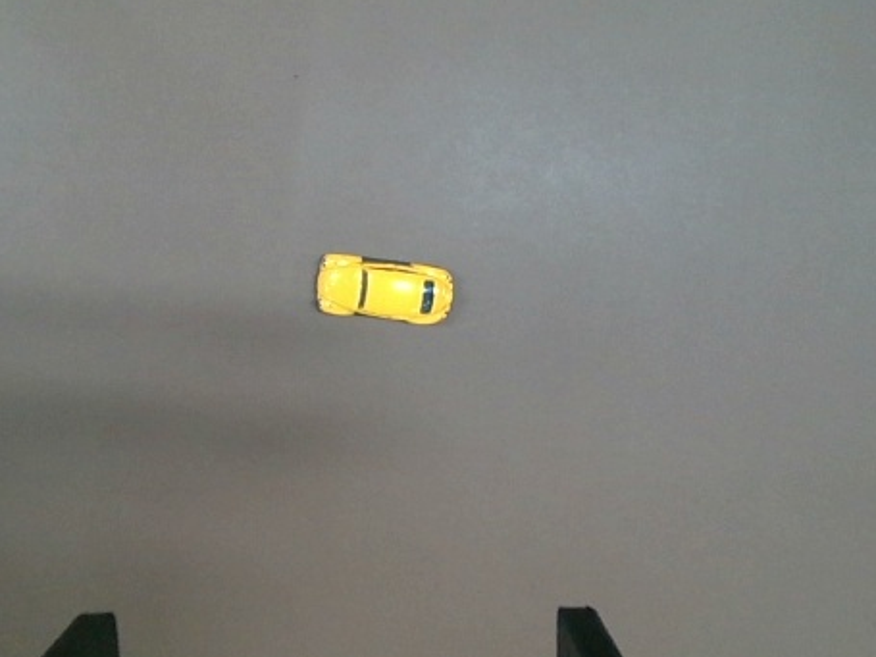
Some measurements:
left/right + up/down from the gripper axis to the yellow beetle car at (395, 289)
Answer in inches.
The gripper should go 0.7 in right and 2.3 in up.

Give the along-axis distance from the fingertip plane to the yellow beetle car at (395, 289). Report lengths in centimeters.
40.3 cm or so.

